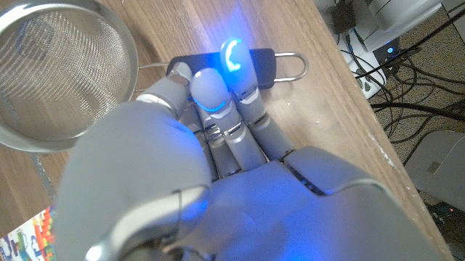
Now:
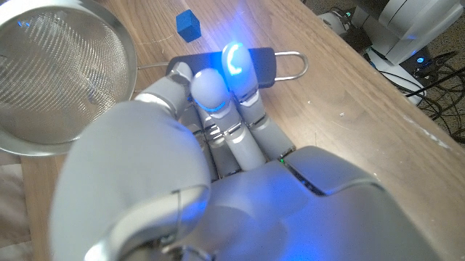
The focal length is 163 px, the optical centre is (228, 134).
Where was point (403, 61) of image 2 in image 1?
[376, 49]
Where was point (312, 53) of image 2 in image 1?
[302, 49]
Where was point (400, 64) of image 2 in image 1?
[374, 51]
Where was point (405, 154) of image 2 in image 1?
[360, 166]
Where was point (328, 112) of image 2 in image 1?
[306, 117]
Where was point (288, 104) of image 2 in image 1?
[269, 101]
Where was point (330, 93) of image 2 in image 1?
[311, 99]
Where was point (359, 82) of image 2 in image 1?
[339, 92]
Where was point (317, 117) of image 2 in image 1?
[295, 121]
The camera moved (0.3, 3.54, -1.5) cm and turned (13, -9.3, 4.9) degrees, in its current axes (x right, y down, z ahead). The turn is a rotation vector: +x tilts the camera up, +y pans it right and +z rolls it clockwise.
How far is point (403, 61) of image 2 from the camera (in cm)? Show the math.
Same point in image 1: (376, 49)
Lens distortion: small, but non-square pixels can throw off triangulation
Estimated depth ≈ 65.4 cm
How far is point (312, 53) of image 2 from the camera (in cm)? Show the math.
Same point in image 1: (302, 49)
Lens distortion: small, but non-square pixels can throw off triangulation
Estimated depth ≈ 18.6 cm
